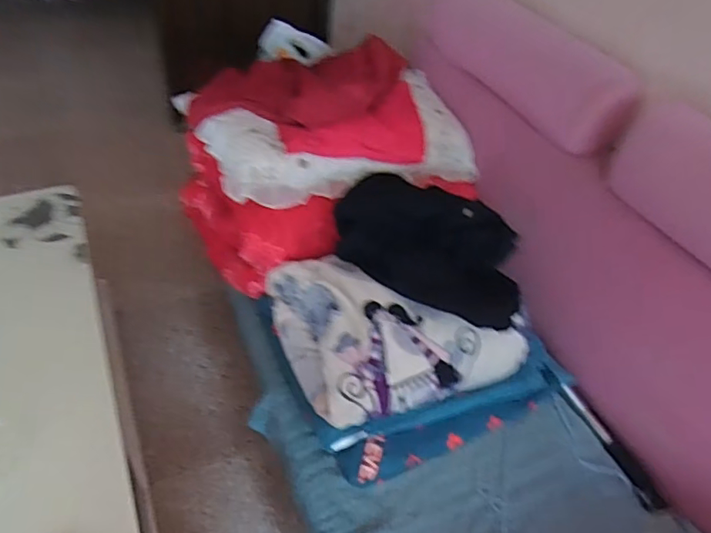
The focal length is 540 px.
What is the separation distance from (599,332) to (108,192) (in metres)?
1.844

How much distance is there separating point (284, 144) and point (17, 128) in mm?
1425

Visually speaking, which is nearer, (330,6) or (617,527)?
(617,527)

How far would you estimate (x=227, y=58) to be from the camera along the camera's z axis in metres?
2.211

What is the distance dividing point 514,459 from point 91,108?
2.199 m

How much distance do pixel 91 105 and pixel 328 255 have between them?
1.746 meters

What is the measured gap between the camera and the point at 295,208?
1151 millimetres

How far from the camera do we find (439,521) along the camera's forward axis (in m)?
0.949

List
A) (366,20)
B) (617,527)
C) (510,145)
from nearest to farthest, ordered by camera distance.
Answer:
(617,527) → (510,145) → (366,20)

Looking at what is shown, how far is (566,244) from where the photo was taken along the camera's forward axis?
116.2cm

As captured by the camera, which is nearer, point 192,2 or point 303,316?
point 303,316

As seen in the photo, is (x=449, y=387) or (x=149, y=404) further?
(x=149, y=404)

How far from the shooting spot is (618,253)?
1052 millimetres

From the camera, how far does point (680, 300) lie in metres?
0.952

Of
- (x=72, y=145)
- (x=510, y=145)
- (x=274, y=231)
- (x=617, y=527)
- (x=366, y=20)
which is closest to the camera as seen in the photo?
(x=617, y=527)

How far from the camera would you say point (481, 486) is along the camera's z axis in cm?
99.3

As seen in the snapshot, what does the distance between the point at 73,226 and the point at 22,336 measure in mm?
313

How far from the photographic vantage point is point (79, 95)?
235.0 cm

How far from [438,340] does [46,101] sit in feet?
6.667

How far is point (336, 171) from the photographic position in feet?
4.010

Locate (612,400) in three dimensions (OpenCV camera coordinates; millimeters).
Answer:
(510, 267, 1088)

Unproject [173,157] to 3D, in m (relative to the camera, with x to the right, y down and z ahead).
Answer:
(-0.809, -0.485, 2.405)

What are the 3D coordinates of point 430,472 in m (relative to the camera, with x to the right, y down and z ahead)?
(0.138, 0.380, 1.006)
